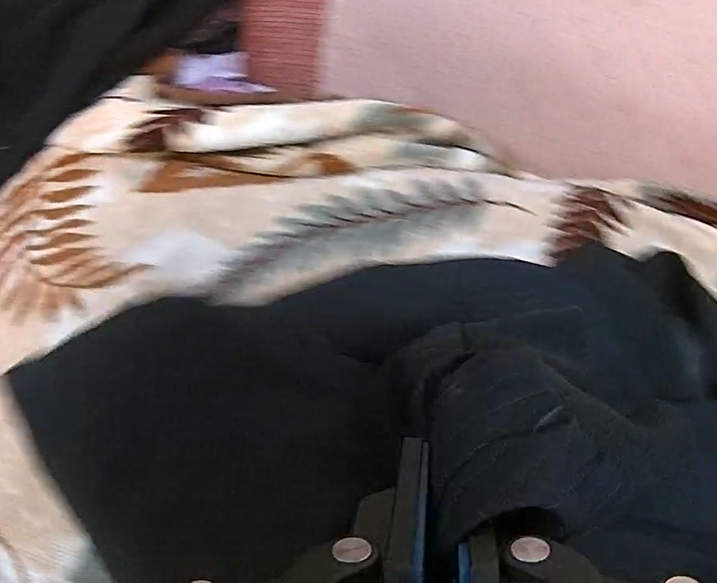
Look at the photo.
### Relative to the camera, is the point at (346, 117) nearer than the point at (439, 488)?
no

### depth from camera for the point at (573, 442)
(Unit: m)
around 0.102 m

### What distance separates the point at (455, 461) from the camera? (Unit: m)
around 0.104 m

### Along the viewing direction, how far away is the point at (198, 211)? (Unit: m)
around 0.336 m

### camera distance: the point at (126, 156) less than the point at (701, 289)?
no

